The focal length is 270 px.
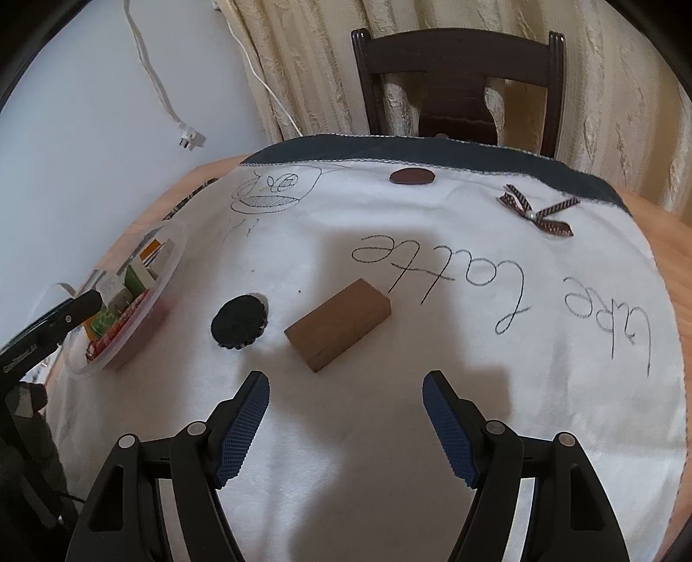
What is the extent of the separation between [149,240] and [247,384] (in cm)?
35.5

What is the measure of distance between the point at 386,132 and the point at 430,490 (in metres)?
0.622

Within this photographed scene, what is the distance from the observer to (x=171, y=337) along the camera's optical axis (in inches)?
7.36

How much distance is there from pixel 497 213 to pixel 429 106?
1.124ft

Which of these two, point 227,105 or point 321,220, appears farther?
point 227,105

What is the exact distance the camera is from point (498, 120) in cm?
33.6

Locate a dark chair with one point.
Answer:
(458, 78)

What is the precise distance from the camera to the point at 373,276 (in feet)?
0.591

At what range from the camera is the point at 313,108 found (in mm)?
545

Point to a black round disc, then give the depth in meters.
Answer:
(238, 322), 0.169 meters

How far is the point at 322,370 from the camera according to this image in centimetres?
14.6

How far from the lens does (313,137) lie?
38.4 centimetres

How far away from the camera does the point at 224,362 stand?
16.1 centimetres

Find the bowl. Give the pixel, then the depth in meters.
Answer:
(172, 263), 0.199 meters

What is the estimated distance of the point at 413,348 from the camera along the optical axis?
142 millimetres

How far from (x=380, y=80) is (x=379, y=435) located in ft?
1.966

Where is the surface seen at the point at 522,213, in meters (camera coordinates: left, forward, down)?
(-0.153, 0.188, -0.079)

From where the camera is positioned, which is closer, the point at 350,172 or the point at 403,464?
the point at 403,464

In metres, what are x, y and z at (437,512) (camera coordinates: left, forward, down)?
(-0.040, 0.087, 0.093)

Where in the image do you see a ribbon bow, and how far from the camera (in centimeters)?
(538,216), 18.5 centimeters

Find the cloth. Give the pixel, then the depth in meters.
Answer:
(389,453), 0.111 meters

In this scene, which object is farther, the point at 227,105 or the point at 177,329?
the point at 227,105

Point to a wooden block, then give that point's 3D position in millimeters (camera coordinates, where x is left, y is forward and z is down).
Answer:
(337, 324), at (6, 148, 12)
